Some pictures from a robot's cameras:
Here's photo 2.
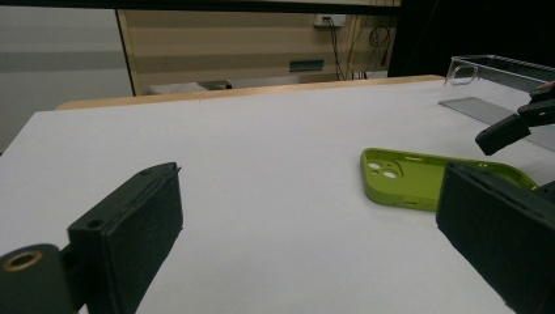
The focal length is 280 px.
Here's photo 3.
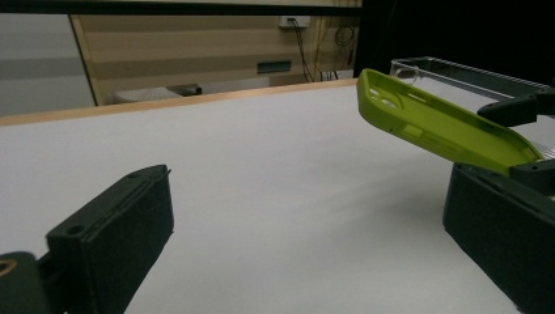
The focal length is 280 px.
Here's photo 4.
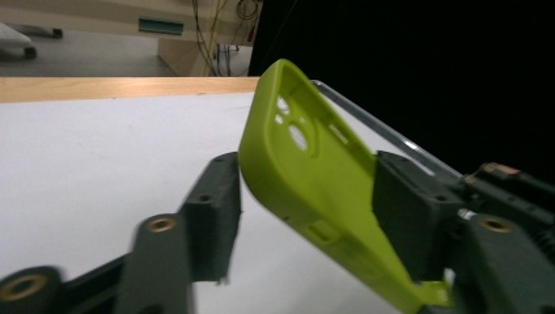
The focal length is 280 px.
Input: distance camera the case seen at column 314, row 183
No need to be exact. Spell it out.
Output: Five inches
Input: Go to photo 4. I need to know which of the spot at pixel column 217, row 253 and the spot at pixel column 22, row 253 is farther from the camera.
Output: The spot at pixel column 22, row 253
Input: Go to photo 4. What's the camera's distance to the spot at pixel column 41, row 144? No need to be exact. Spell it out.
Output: Ten inches
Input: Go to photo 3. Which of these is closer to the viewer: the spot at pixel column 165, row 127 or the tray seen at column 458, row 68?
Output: The spot at pixel column 165, row 127
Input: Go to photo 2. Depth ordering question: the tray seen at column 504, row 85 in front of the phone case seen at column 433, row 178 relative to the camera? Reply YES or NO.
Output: NO
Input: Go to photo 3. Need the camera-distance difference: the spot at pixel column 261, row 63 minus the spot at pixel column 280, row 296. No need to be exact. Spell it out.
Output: Fifty-five inches
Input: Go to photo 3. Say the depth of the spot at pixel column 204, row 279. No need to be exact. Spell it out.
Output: Seven inches
